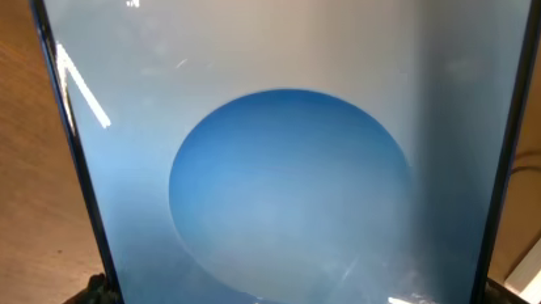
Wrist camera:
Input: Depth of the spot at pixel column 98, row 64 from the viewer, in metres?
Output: 0.074
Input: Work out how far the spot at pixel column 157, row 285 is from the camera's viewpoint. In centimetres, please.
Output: 8.9
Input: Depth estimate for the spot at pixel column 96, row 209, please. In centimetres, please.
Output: 8.4
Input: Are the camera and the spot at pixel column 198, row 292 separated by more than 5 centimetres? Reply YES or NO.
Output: YES.
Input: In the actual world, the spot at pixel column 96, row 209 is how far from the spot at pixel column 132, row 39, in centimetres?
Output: 3.4
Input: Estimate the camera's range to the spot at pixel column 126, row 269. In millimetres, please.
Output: 88
